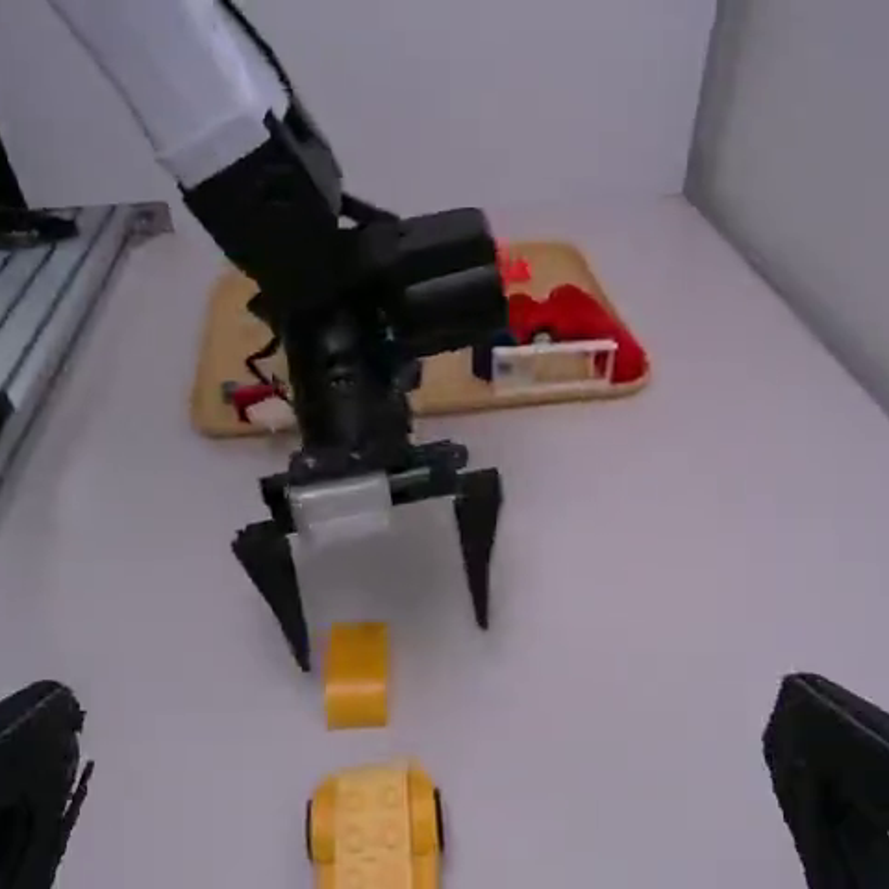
| TCP lateral offset to the yellow car | 1 in left. |
| the yellow car distance from lens | 12 in. |
| TCP vertical move in camera frame for the yellow car | Down. |
